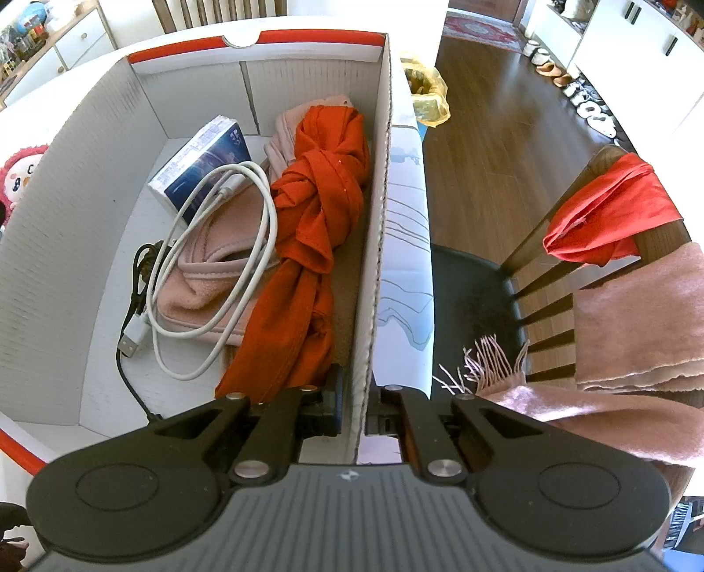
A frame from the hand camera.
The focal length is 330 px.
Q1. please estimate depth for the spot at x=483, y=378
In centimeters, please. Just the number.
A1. 48.2

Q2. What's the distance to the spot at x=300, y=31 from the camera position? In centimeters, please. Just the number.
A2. 15.7

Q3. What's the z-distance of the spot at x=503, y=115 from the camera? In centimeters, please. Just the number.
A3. 132.6

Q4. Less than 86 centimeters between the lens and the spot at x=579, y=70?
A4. no

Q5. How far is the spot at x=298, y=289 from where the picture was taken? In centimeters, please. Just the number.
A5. 14.4

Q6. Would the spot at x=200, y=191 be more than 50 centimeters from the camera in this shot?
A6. no

